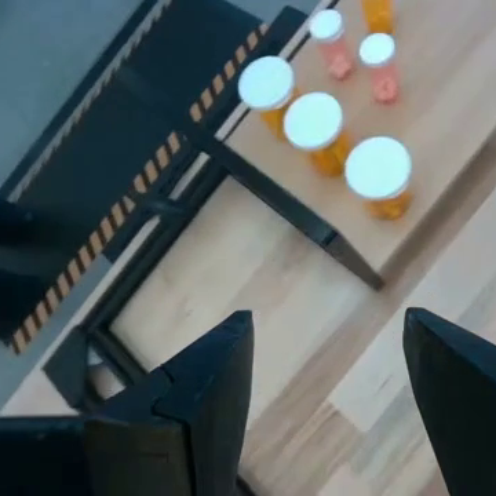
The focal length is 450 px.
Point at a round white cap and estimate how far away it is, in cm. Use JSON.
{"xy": [379, 160], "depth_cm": 31.0}
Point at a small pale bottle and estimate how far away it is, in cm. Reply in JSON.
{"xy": [379, 46], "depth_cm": 33.4}
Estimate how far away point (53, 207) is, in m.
1.67
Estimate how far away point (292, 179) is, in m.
0.40
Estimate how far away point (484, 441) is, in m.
0.07
